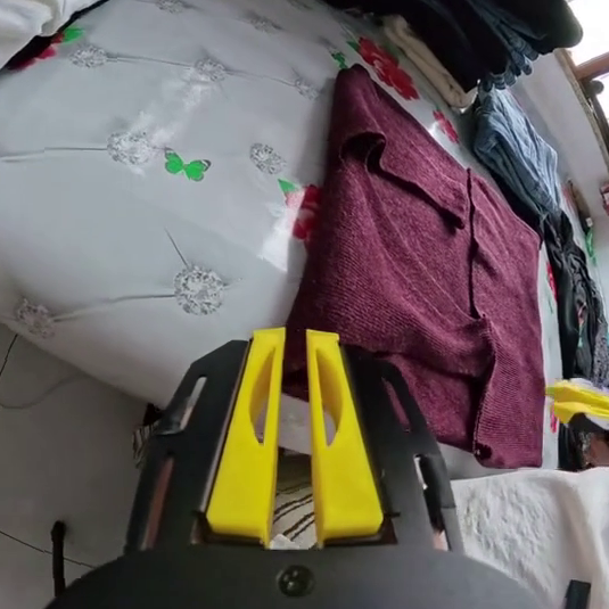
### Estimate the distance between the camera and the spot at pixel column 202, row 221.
Maybe 27.3 cm.

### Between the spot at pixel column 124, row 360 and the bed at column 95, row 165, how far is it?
Around 16.8 cm.

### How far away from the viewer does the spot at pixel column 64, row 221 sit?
The spot at pixel column 64, row 221 sits about 20.6 cm away.

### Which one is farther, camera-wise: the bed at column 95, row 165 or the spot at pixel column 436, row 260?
The spot at pixel column 436, row 260 lies farther out.

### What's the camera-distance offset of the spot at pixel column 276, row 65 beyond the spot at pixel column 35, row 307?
Around 18.8 cm deeper.

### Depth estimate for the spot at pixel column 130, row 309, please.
22.8 cm or so.

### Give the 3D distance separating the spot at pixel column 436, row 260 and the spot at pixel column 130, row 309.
The distance is about 41.4 cm.

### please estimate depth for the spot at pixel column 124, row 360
The depth is 23.8 cm.

